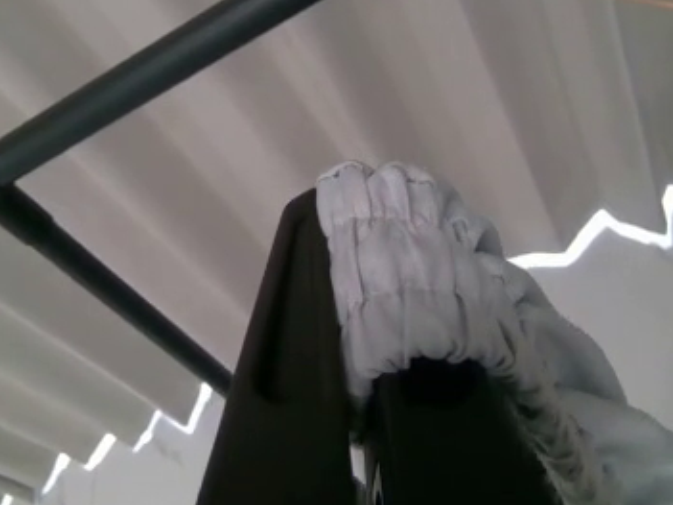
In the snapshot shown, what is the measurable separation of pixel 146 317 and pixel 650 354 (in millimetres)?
1091

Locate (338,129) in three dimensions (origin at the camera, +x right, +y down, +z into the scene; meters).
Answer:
(0.006, -0.223, 1.120)

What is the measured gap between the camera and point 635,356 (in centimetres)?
126.2

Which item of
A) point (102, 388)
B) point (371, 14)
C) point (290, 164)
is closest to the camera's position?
point (371, 14)

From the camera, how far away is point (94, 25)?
2.973 feet

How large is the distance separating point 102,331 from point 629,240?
1.195 metres

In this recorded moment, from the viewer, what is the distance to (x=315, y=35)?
3.207 feet

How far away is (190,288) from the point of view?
1319 mm

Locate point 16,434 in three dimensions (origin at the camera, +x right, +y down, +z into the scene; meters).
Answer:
(-0.836, 0.479, 1.575)

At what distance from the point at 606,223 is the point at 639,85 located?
374 mm

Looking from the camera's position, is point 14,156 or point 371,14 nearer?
point 14,156

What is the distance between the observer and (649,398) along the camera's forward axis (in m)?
1.198

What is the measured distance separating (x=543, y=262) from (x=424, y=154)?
460 millimetres

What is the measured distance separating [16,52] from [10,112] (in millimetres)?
106

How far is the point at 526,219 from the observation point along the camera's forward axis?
1.377 meters

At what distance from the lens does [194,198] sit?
1.177 m

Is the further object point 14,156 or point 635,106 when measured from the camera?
point 635,106

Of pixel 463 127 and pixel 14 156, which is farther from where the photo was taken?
pixel 463 127

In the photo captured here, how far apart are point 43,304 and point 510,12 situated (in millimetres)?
1076

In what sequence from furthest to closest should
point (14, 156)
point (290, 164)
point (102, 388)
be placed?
point (102, 388)
point (290, 164)
point (14, 156)

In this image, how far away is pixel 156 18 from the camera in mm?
912

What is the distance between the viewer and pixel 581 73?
111.8 centimetres

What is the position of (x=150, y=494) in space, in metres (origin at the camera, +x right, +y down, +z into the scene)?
(-0.474, 0.620, 1.577)
